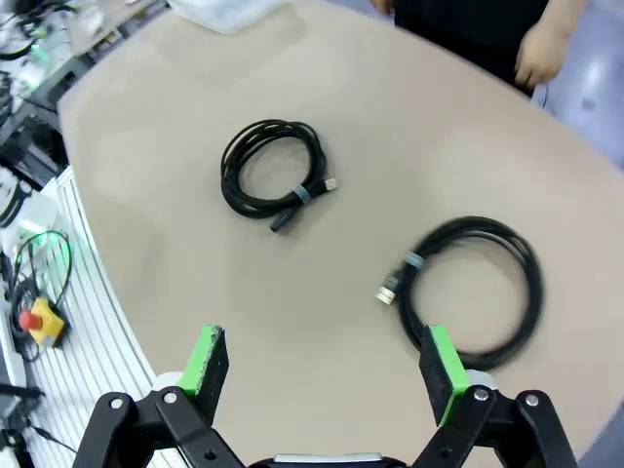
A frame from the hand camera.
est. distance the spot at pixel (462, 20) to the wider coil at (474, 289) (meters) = 0.511
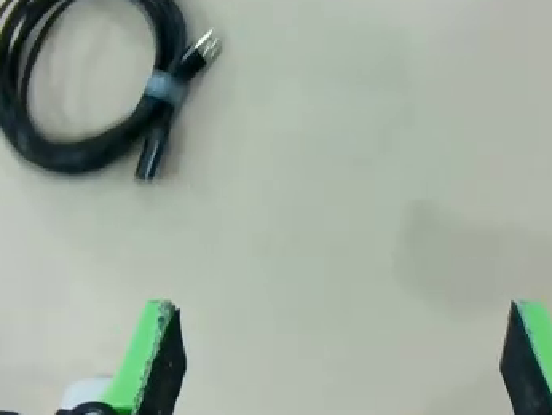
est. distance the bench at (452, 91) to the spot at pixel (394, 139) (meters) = 0.041
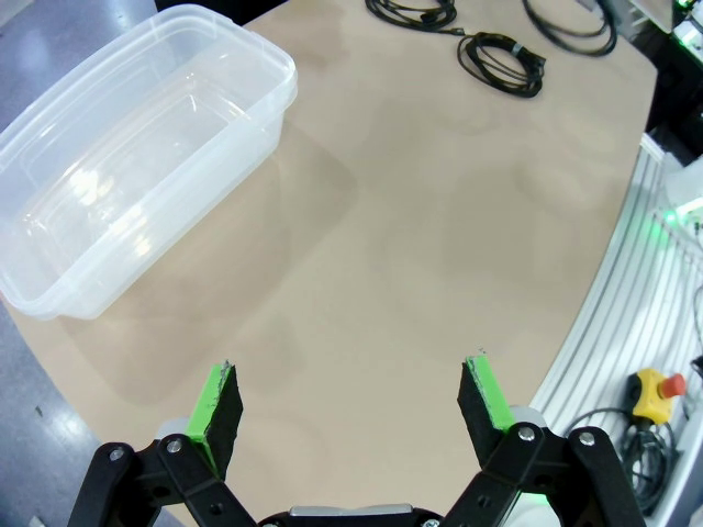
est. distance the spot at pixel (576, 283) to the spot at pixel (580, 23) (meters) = 0.645
